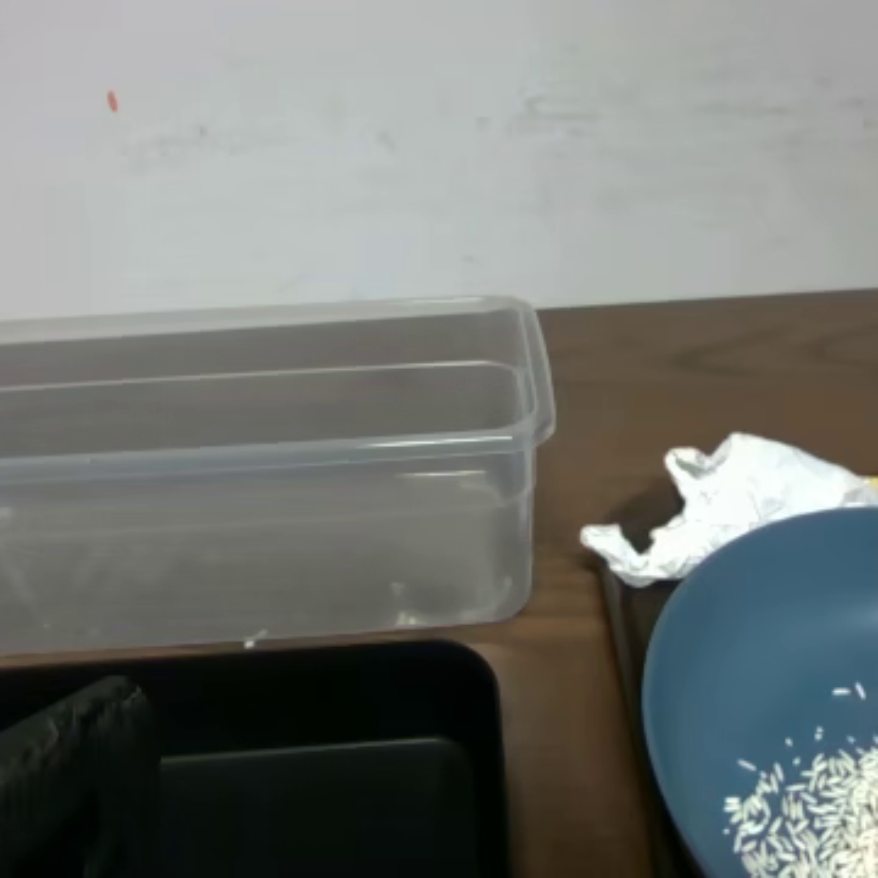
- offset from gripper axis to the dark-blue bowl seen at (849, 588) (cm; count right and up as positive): (13, -12)
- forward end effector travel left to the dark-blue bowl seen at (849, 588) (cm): 18
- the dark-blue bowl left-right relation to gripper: right
